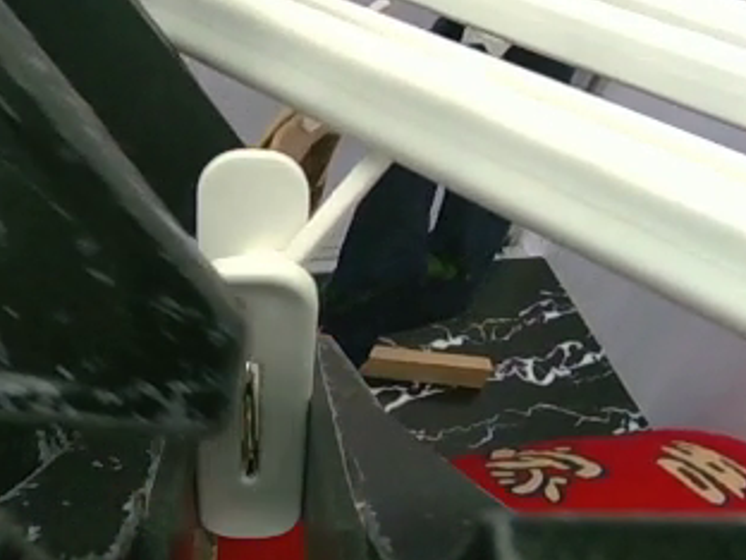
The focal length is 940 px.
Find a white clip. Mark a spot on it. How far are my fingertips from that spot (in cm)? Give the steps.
Where the fingertips would meet: pixel (254, 352), depth ≈ 14.9 cm
White clip: pixel (252, 190), depth ≈ 11.9 cm
Ahead = object depth − fingertip depth = 11.9 − 14.9 = -3.0 cm
Right of the fingertips ≈ 0.0 cm
Down from the fingertips ≈ -2.4 cm
Straight-line distance = √(ahead² + right² + down²) = √((-3.0)² + 0.0² + (-2.4)²) = 3.8 cm
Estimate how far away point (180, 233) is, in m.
0.08
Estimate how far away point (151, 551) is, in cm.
7.4
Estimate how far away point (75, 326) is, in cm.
8.1
